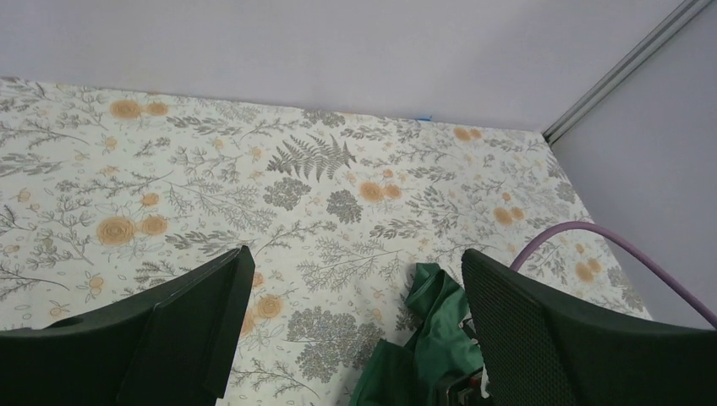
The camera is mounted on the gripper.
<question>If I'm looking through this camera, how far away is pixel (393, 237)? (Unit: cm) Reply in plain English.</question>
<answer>56.7 cm or so.</answer>
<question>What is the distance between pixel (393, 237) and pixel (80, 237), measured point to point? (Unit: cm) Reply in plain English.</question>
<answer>Roughly 40.5 cm in a straight line.</answer>
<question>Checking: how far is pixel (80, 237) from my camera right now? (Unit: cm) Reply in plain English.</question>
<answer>41.7 cm from the camera.</answer>
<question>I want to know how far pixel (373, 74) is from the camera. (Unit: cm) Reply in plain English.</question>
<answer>It's 63.2 cm away.</answer>
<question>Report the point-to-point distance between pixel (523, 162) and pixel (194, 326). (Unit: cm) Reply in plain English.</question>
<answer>They're about 81.7 cm apart.</answer>
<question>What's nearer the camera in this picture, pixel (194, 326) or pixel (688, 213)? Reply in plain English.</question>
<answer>Pixel (194, 326) is nearer.</answer>
